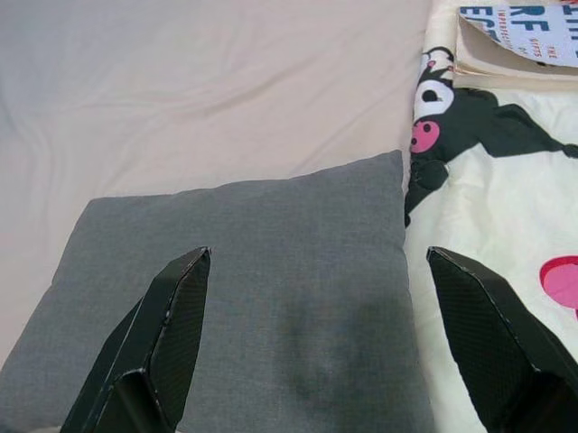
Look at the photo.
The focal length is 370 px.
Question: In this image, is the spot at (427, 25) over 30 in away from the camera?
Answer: No.

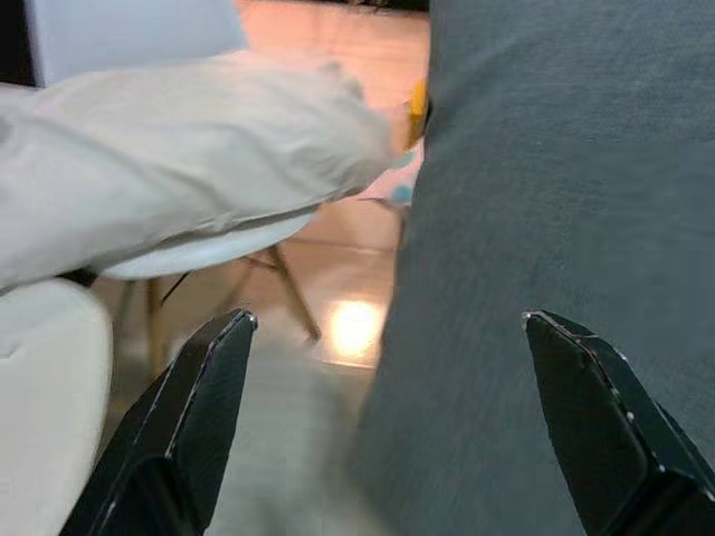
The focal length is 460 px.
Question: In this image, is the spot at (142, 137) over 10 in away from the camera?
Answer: Yes.

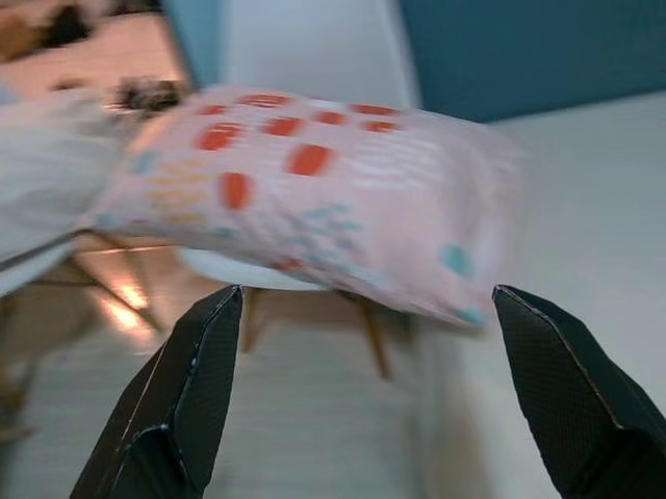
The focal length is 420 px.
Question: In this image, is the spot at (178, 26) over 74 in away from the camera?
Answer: No.

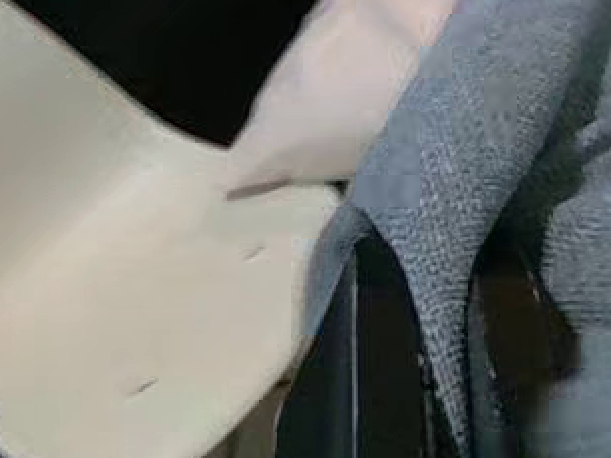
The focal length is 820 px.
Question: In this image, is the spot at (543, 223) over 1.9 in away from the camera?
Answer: Yes.

